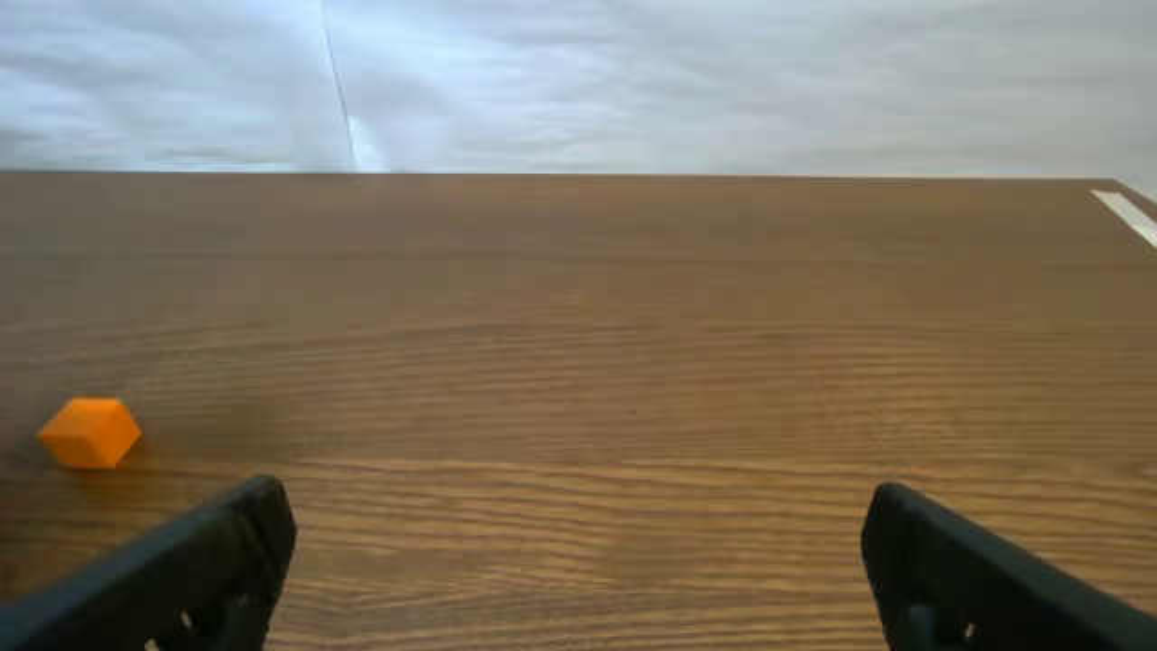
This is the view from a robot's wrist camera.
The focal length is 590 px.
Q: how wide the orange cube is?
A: 4.3cm
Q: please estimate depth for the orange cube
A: 29.6cm
